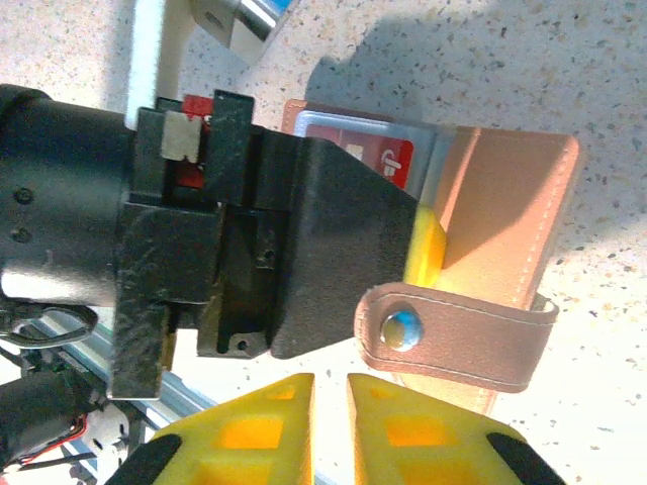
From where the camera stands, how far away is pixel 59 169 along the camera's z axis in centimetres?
9.0

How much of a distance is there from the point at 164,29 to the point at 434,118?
0.12 metres

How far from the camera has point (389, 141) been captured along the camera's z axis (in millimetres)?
165

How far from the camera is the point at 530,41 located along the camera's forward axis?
146mm

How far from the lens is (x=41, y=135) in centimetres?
9.1

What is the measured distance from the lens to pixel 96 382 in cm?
35.5

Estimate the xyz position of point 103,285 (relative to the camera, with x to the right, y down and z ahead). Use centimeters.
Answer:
(-5.5, 1.0, 9.8)

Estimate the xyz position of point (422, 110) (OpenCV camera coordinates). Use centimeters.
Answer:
(4.2, -5.9, 17.1)

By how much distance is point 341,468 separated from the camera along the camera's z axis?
220mm

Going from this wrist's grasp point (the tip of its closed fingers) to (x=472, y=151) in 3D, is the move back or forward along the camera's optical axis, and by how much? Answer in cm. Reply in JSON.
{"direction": "forward", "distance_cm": 4.0}

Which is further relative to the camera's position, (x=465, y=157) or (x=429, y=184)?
(x=429, y=184)

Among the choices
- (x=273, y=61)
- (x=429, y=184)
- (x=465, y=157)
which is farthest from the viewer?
(x=273, y=61)

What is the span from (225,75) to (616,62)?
0.19 m

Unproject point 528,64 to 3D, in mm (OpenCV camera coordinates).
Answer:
(76, -69, 147)

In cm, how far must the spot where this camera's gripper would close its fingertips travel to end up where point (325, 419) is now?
14.3

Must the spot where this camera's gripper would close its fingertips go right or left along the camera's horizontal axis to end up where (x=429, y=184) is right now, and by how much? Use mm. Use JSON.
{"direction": "right", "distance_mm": 41}

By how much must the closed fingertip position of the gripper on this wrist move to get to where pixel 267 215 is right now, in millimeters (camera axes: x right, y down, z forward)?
(-16, -43, 9)

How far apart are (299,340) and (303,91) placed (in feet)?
0.47

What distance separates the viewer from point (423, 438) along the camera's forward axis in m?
0.07

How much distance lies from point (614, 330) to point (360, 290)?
10.5cm

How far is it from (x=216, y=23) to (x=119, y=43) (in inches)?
8.64

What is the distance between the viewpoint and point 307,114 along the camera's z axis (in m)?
0.19

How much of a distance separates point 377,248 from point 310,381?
42mm

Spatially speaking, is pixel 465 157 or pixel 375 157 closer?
pixel 465 157

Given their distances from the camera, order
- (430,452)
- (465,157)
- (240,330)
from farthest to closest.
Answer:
(465,157), (240,330), (430,452)

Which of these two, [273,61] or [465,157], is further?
[273,61]

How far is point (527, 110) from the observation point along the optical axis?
0.491 ft
